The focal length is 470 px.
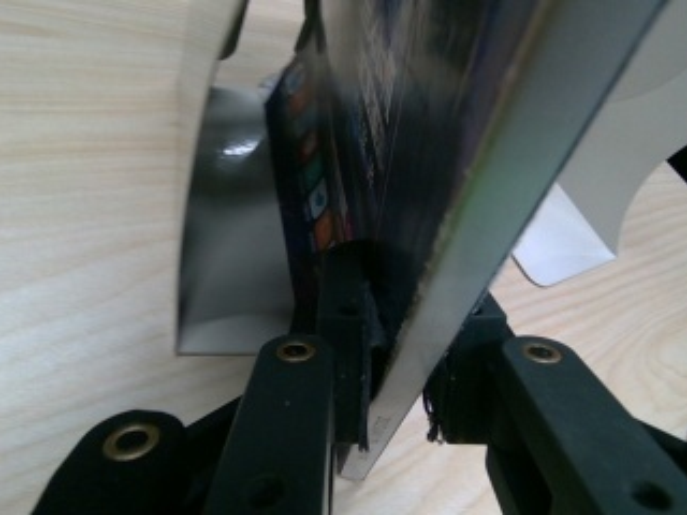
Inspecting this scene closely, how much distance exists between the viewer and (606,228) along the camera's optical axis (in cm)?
28.2

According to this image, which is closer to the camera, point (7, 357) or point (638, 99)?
point (7, 357)

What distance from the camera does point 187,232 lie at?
0.567ft

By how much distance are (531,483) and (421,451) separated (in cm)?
9.9

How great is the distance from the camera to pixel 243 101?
0.745 feet

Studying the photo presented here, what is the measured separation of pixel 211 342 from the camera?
15.3 cm

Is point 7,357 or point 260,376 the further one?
point 7,357

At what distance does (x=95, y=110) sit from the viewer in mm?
188

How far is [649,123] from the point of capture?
25.3 centimetres

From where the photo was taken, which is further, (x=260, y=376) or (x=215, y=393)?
(x=215, y=393)

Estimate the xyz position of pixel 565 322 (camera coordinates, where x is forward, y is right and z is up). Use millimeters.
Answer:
(229, 111, -33)

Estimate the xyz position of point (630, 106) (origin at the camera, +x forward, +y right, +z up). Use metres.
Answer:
(0.259, 0.162, 0.086)

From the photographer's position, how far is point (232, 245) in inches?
6.96

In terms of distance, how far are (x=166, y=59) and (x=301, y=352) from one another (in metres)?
0.202

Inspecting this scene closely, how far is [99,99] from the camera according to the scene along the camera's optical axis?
0.192 metres

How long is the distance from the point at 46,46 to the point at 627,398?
0.305 m

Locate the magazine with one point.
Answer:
(432,162)
